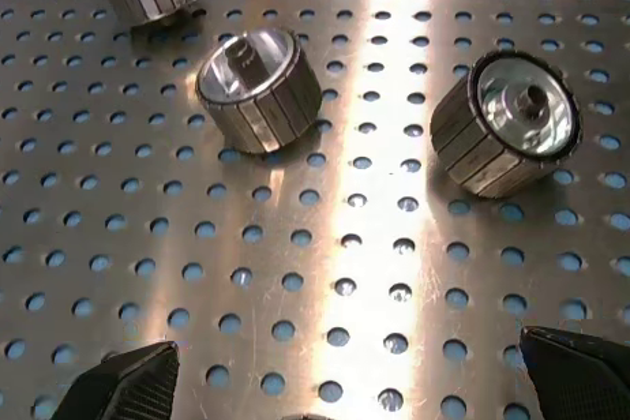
How broad is the metal roller near (505, 126)? Measure in m. Return JSON.
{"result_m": 0.042}

